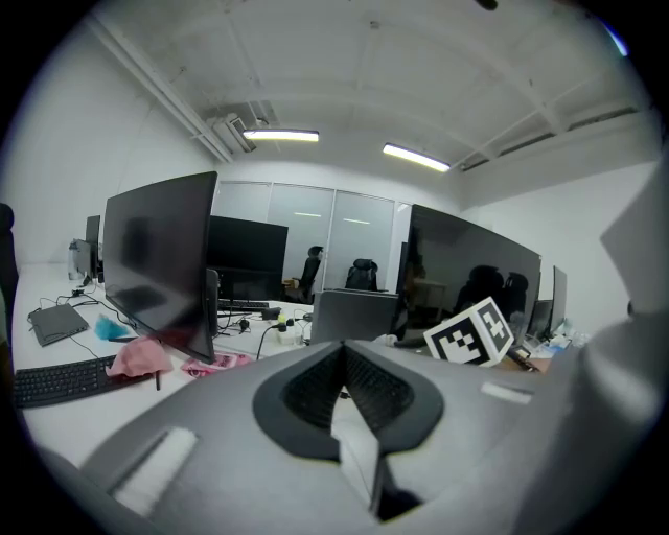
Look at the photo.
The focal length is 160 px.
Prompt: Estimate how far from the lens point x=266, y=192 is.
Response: 2.64 m

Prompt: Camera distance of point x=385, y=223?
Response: 2.84 m

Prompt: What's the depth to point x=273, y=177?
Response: 2.63 m

